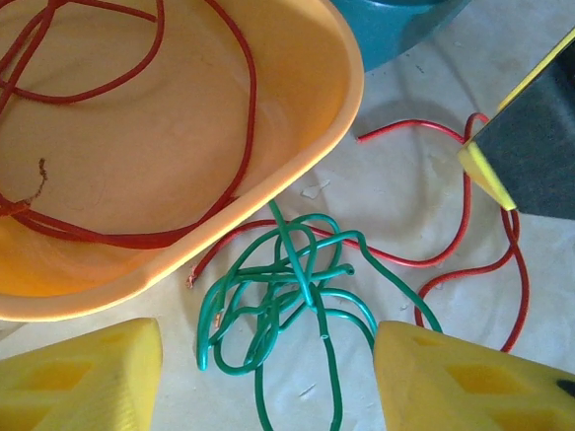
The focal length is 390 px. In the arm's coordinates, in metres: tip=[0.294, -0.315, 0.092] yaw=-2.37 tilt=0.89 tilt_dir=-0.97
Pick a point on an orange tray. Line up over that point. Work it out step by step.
Orange tray: pixel (349, 68)
Spot straight below the gripper: (231, 352)
Error right in the image ~ 0.032 m
Error up in the image ~ 0.096 m
Image right, in the arm's axes = (cos(yaw), sin(yaw)) = (cos(-2.37), sin(-2.37)) = (-0.717, -0.697)
Image up, in the arm's axes = (-sin(yaw), cos(yaw)) = (0.697, -0.717)
Move = error right * image right + error up * image up = 0.032 * (-0.717, -0.697) + 0.096 * (0.697, -0.717) = (0.044, -0.091) m
Goal = tip + move = (0.294, -0.315) + (0.044, -0.091) = (0.338, -0.406) m
Distance to move = sqrt(0.044**2 + (-0.091)**2) = 0.101 m
Lined up to begin with (within 0.02 m)? 0.101 >= 0.02, so no
